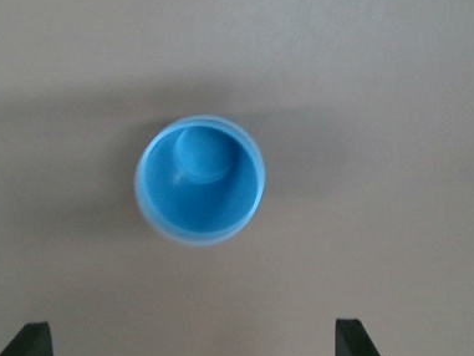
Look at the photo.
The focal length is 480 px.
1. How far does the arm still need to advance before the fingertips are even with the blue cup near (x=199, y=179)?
251 mm
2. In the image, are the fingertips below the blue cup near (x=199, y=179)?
yes
